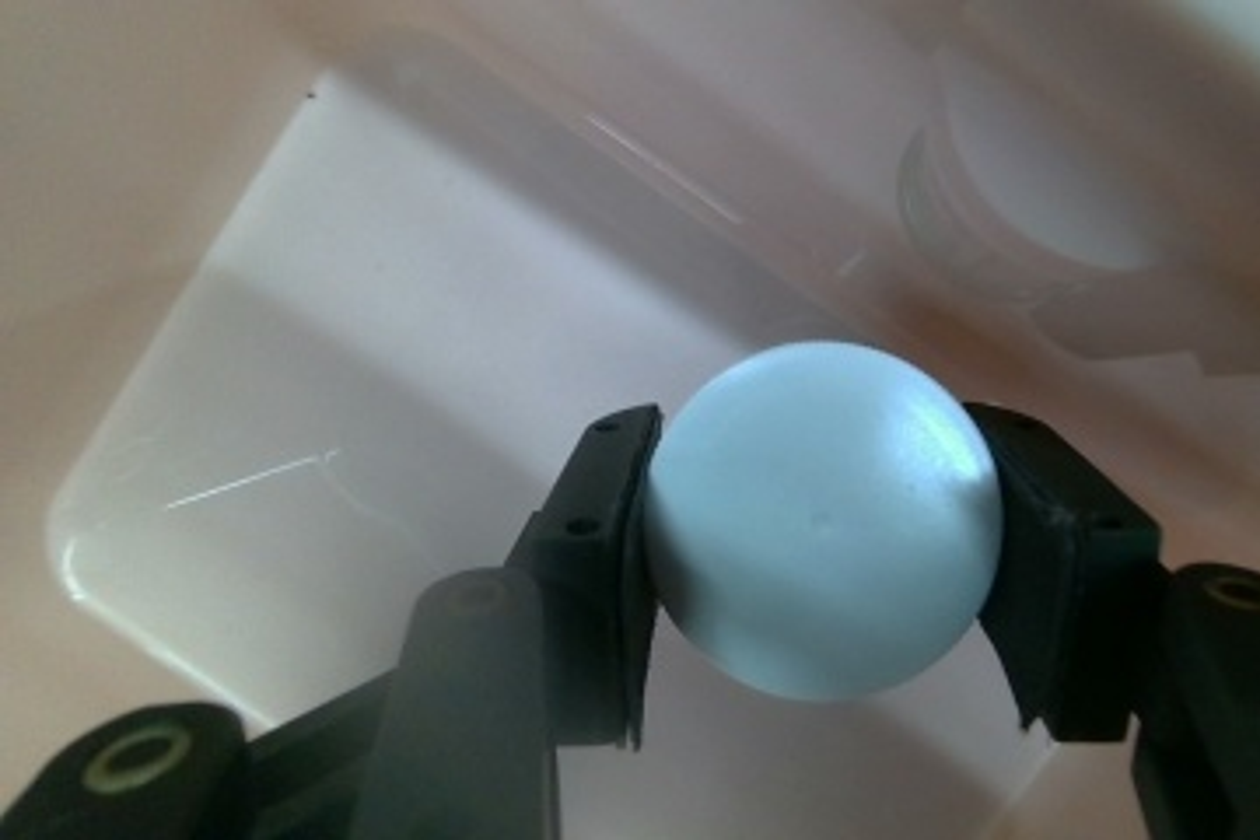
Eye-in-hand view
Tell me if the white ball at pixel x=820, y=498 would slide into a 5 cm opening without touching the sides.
yes
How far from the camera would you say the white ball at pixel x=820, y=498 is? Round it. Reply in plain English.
The z-distance from the camera to the white ball at pixel x=820, y=498 is 8 cm.
